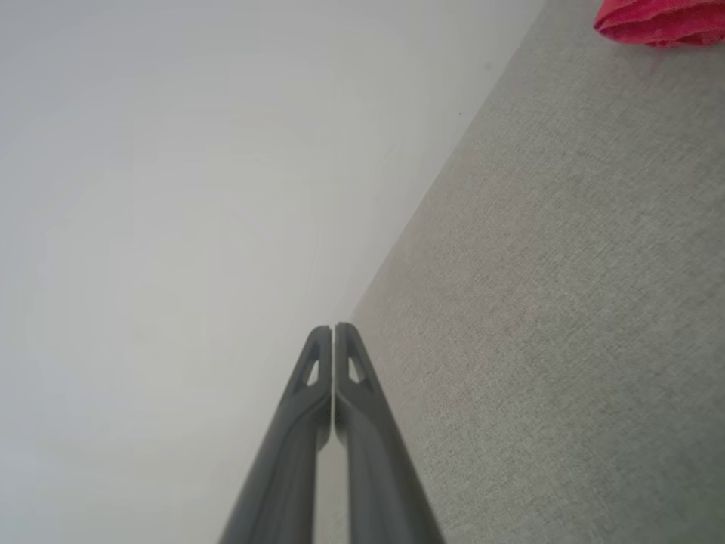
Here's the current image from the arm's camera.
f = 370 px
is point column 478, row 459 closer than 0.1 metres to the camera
No

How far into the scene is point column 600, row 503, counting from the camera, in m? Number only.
0.155

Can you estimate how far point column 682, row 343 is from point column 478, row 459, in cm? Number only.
11.4

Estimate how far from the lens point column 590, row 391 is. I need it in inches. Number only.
6.8

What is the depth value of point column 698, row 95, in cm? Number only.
17.1

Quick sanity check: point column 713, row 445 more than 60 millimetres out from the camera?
Yes

